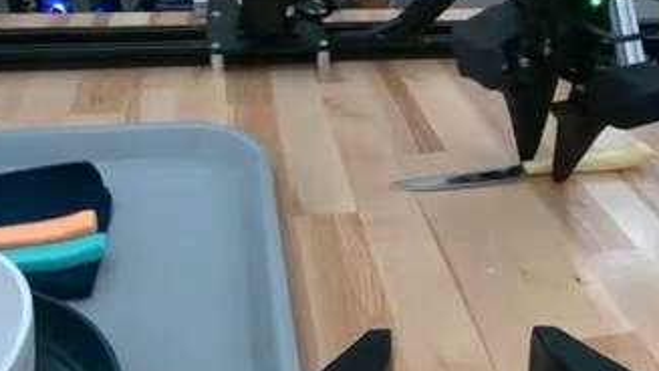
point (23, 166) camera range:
51 centimeters
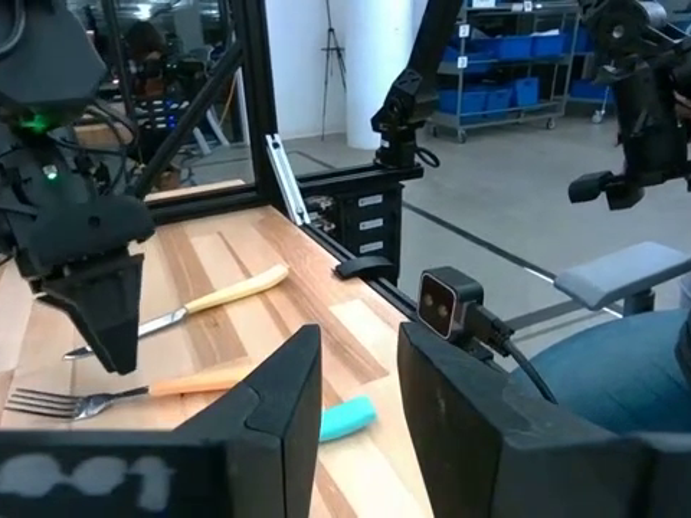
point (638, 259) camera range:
63 centimeters
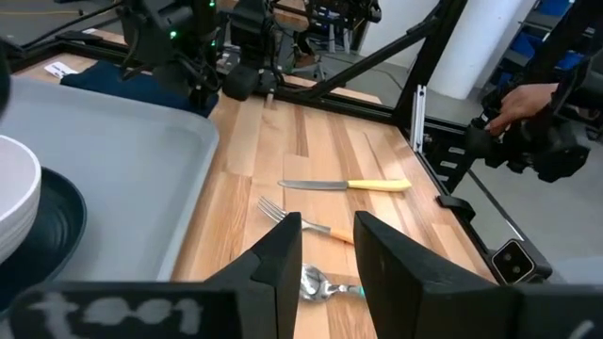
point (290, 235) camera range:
8 centimeters
